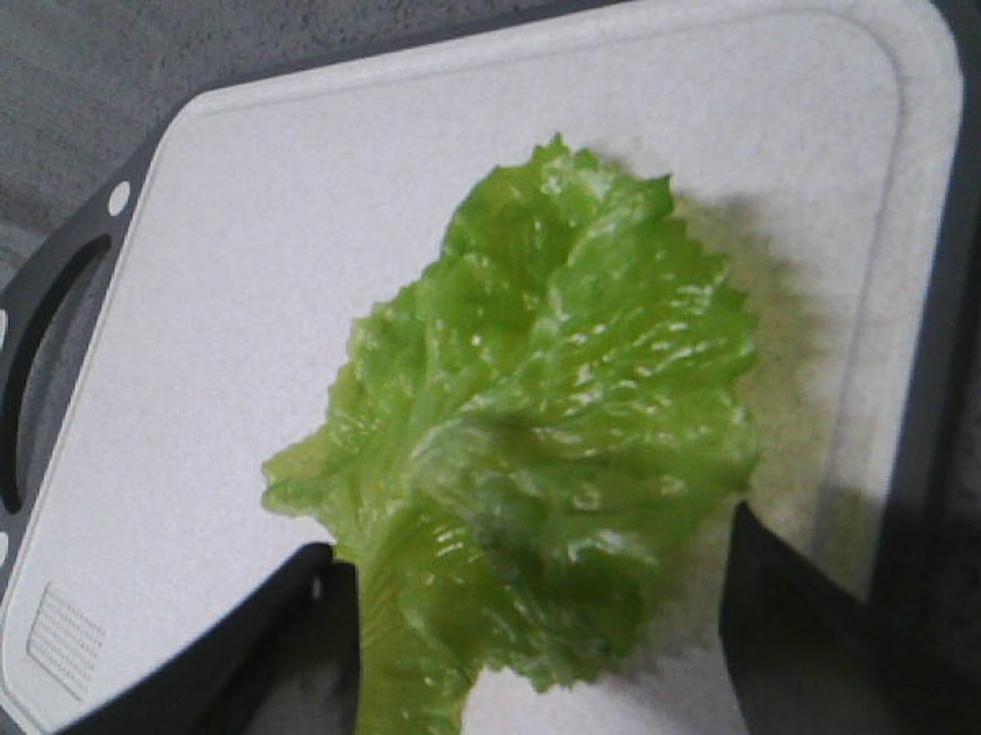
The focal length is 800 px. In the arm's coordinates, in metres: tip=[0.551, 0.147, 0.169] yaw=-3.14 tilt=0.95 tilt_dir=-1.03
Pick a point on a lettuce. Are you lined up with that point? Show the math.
Lettuce: at (536, 429)
Going straight down, the gripper lands at: (633, 613)
Offset right in the image ≈ -0.008 m
Offset up in the image ≈ 0.030 m
Image right, in the arm's axes = (cos(yaw), sin(yaw)) = (cos(-3.14), sin(-3.14)) = (-1.000, -0.002)
Image up, in the arm's axes = (-sin(yaw), cos(yaw)) = (0.002, -1.000)
Move = offset right × image right + offset up × image up = -0.008 × (-1.000, -0.002) + 0.030 × (0.002, -1.000) = (0.008, -0.030) m
Target = tip + move = (0.551, 0.147) + (0.008, -0.030) = (0.559, 0.117) m
Length of the move = √(0.008² + (-0.030)²) = 0.031 m
Lined up (within 0.02 m)? 0.031 ≥ 0.02, so no
